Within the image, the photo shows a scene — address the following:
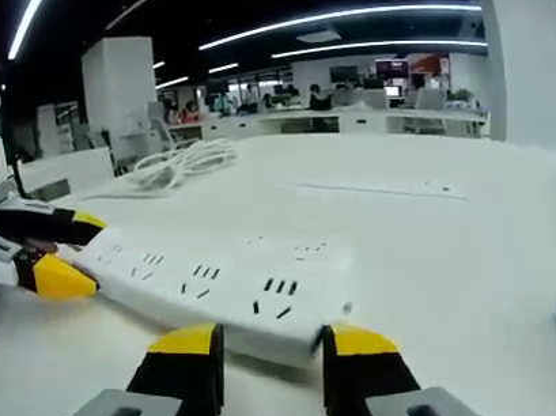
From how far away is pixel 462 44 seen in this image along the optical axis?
12.725ft

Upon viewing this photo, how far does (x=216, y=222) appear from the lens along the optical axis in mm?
322

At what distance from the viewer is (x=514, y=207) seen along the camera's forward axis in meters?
0.26

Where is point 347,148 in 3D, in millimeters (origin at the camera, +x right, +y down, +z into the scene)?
(176, -149, 702)

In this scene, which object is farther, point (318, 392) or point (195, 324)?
point (195, 324)

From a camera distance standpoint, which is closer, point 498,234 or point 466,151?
point 498,234

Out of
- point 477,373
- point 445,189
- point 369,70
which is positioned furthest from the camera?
point 369,70

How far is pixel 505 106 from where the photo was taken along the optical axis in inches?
72.50

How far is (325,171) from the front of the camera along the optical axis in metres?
0.49

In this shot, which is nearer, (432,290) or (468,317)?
(468,317)

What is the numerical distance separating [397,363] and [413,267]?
13.7 cm

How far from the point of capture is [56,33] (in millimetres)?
2821

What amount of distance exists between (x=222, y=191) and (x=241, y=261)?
29.1 cm

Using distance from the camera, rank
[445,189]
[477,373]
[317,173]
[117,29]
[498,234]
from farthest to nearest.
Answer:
[117,29] → [317,173] → [445,189] → [498,234] → [477,373]

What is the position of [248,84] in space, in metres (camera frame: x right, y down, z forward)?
(-0.575, -2.387, 5.196)

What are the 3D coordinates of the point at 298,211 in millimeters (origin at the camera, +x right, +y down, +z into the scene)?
(23, 4, 330)

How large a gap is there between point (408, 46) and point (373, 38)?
695mm

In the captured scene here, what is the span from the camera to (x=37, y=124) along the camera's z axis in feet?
12.78

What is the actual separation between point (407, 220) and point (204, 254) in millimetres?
205

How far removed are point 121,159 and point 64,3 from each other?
2.59 m

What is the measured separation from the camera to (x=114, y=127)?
3809mm

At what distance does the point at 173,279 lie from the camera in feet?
0.52

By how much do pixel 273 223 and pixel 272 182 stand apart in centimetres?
16.2
